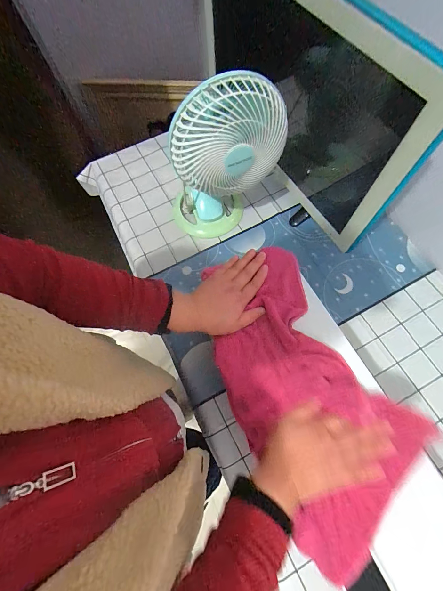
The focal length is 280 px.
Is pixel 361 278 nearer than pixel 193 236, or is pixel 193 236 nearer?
pixel 361 278

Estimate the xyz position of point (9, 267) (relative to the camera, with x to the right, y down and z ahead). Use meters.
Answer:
(-0.234, -0.032, 0.311)

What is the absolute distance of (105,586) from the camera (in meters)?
0.152

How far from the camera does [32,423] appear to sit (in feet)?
0.580

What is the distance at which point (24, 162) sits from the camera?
31.41 inches

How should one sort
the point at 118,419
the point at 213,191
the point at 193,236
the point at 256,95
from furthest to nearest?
the point at 193,236
the point at 213,191
the point at 256,95
the point at 118,419

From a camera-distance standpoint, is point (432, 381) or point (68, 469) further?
point (432, 381)

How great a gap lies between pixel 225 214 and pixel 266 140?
24.0cm

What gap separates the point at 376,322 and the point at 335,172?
1.247 feet

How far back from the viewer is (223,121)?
415 mm

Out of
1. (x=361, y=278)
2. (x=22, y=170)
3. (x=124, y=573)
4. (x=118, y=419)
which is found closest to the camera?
(x=124, y=573)

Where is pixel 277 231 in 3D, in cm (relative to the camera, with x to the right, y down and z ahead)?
(13.7, -15.6, 68.2)

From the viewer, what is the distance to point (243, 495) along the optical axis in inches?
12.82

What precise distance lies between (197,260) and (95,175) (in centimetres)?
42.6

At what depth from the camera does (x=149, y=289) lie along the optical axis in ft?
1.271

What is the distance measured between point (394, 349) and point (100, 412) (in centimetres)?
56.8

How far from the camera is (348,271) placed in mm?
642

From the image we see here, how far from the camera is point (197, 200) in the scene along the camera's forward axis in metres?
0.670

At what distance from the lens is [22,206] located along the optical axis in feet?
2.963

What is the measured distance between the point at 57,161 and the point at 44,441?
84.9cm

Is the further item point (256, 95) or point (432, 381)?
point (432, 381)

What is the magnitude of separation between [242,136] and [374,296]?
1.406ft

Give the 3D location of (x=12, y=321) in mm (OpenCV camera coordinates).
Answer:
(-162, 19, 221)
